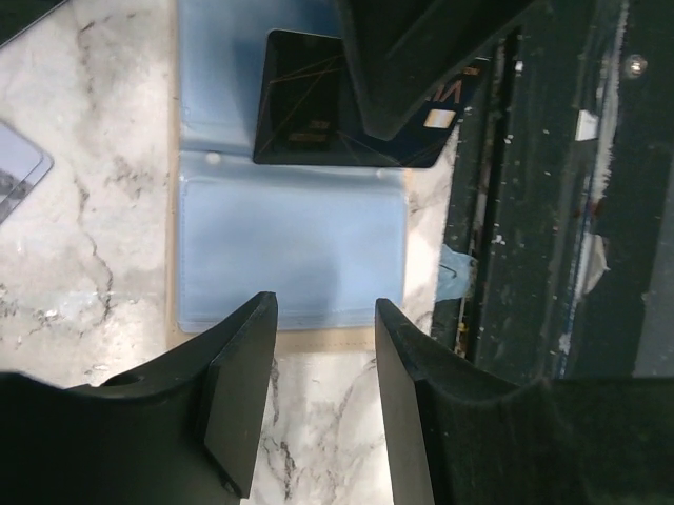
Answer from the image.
<question>The pale patterned credit card at 15,174 from the point at 26,332, distance?</question>
<answer>My estimate is 58mm.</answer>
<question>Estimate depth: the black rail at 548,253.</question>
<answer>Approximately 231mm.</answer>
<question>Next, the distance between the card holder at 290,247 and the black credit card at 311,105.</question>
<answer>About 56mm.</answer>
<question>Which one's nearer, the point at 480,91 or the black credit card at 311,105?</question>
<answer>The black credit card at 311,105 is closer to the camera.</answer>
